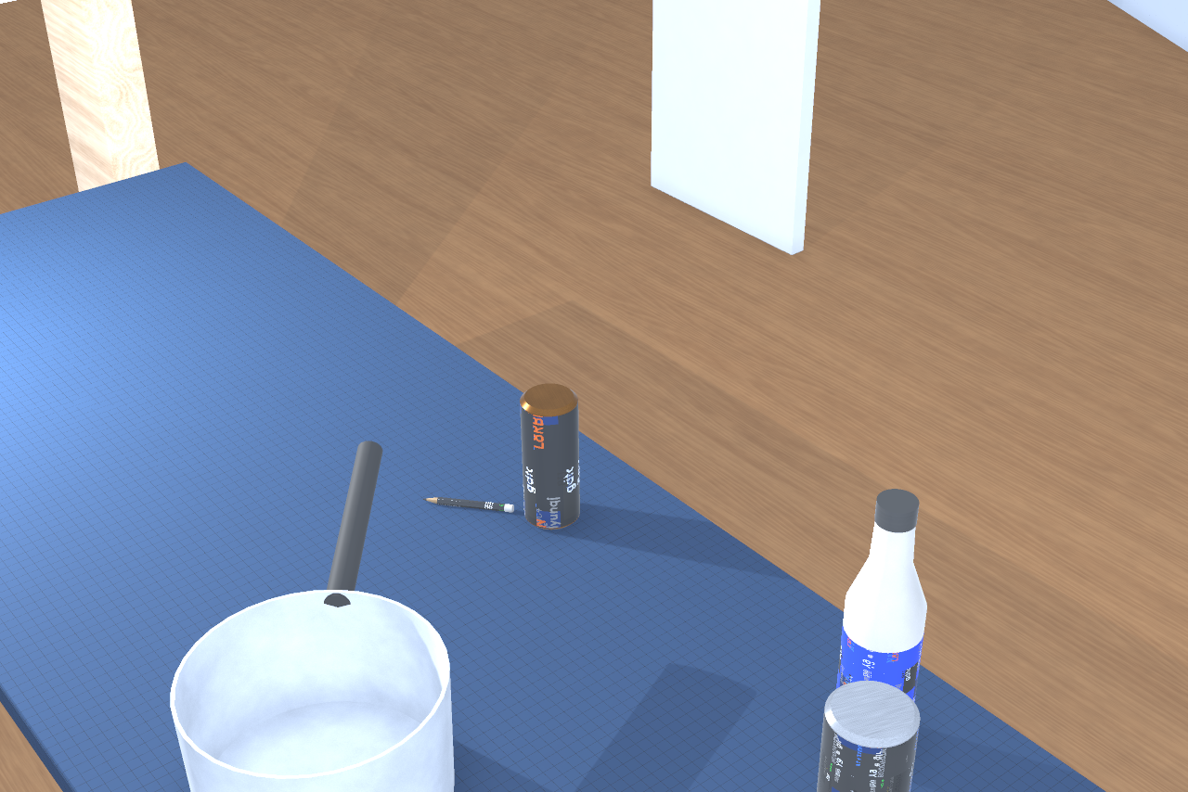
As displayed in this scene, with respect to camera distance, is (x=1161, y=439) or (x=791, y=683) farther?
(x=1161, y=439)

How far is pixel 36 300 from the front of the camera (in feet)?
6.131

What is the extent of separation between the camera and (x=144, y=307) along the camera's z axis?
1851 millimetres

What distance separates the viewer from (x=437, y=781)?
1138mm

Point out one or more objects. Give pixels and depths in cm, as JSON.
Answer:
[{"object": "bottle", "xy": [886, 603], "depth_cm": 113.6}, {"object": "pencil", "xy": [471, 504], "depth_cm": 150.0}]

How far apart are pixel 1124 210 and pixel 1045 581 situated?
1.566 metres

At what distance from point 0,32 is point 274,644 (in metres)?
4.479

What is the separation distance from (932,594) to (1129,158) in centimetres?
201.8

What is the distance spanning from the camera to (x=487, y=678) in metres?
1.301

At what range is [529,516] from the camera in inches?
57.99

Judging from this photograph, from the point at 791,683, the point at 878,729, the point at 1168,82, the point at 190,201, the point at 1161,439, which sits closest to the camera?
the point at 878,729

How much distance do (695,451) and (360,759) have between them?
185.7 centimetres

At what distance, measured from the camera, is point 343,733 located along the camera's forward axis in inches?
48.93

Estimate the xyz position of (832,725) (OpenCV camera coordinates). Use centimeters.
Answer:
(16.4, 22.8, 108.4)

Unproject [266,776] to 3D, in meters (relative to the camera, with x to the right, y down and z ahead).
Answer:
(-0.220, 0.256, 1.053)

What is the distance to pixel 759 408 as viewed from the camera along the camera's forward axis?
10.354 ft

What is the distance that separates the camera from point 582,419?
3.127 metres

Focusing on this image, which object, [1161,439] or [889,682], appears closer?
[889,682]
